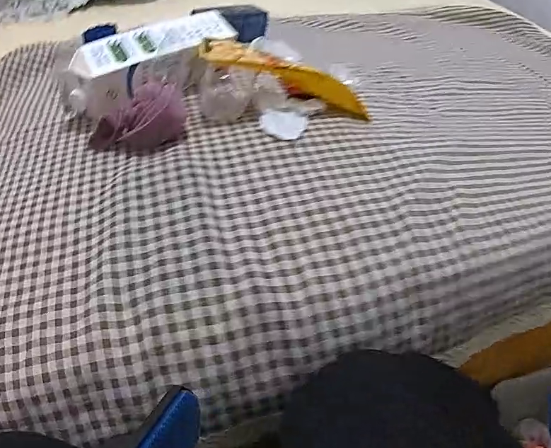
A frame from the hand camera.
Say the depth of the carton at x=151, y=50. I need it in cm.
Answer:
48.1
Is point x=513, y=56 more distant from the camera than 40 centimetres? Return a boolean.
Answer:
true
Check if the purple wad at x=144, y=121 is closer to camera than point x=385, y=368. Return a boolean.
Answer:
false
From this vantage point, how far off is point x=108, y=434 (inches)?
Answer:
10.3
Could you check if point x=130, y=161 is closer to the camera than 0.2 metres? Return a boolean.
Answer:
false
